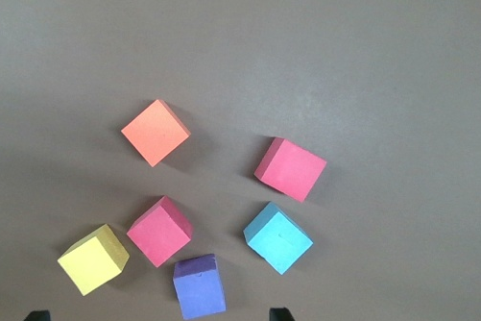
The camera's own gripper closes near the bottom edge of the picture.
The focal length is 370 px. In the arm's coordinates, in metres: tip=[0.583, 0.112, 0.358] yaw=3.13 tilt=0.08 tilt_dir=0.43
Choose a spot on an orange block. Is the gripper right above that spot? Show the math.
Orange block: at (156, 131)
Spot straight below the gripper: (194, 182)
Error right in the picture ≈ -0.042 m
Error up in the picture ≈ 0.073 m
Picture right, in the arm's axes = (cos(yaw), sin(yaw)) = (cos(3.13), sin(3.13)) = (-1.000, 0.012)
Picture up, in the arm's axes = (-sin(yaw), cos(yaw)) = (-0.012, -1.000)
Move = error right × picture right + error up × picture up = -0.042 × (-1.000, 0.012) + 0.073 × (-0.012, -1.000) = (0.041, -0.074) m
Goal = tip + move = (0.583, 0.112) + (0.041, -0.074) = (0.624, 0.038) m
Distance to move = √(0.041² + (-0.074)²) = 0.085 m
Lined up (within 0.02 m)? 0.085 ≥ 0.02, so no
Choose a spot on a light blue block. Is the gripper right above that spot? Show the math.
Light blue block: at (280, 241)
Spot straight below the gripper: (194, 182)
Error right in the picture ≈ 0.111 m
Error up in the picture ≈ -0.067 m
Picture right, in the arm's axes = (cos(yaw), sin(yaw)) = (cos(3.13), sin(3.13)) = (-1.000, 0.012)
Picture up, in the arm's axes = (-sin(yaw), cos(yaw)) = (-0.012, -1.000)
Move = error right × picture right + error up × picture up = 0.111 × (-1.000, 0.012) + (-0.067) × (-0.012, -1.000) = (-0.110, 0.068) m
Goal = tip + move = (0.583, 0.112) + (-0.110, 0.068) = (0.473, 0.180) m
Distance to move = √((-0.110)² + 0.068²) = 0.129 m
Lined up (within 0.02 m)? 0.129 ≥ 0.02, so no
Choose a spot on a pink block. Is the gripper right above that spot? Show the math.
Pink block: at (162, 230)
Spot straight below the gripper: (194, 182)
Error right in the picture ≈ -0.038 m
Error up in the picture ≈ -0.052 m
Picture right, in the arm's axes = (cos(yaw), sin(yaw)) = (cos(3.13), sin(3.13)) = (-1.000, 0.012)
Picture up, in the arm's axes = (-sin(yaw), cos(yaw)) = (-0.012, -1.000)
Move = error right × picture right + error up × picture up = -0.038 × (-1.000, 0.012) + (-0.052) × (-0.012, -1.000) = (0.039, 0.052) m
Goal = tip + move = (0.583, 0.112) + (0.039, 0.052) = (0.622, 0.164) m
Distance to move = √(0.039² + 0.052²) = 0.065 m
Lined up (within 0.02 m)? 0.065 ≥ 0.02, so no
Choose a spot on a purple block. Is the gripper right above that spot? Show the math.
Purple block: at (197, 280)
Spot straight below the gripper: (194, 182)
Error right in the picture ≈ 0.005 m
Error up in the picture ≈ -0.119 m
Picture right, in the arm's axes = (cos(yaw), sin(yaw)) = (cos(3.13), sin(3.13)) = (-1.000, 0.012)
Picture up, in the arm's axes = (-sin(yaw), cos(yaw)) = (-0.012, -1.000)
Move = error right × picture right + error up × picture up = 0.005 × (-1.000, 0.012) + (-0.119) × (-0.012, -1.000) = (-0.004, 0.119) m
Goal = tip + move = (0.583, 0.112) + (-0.004, 0.119) = (0.579, 0.231) m
Distance to move = √((-0.004)² + 0.119²) = 0.119 m
Lined up (within 0.02 m)? 0.119 ≥ 0.02, so no
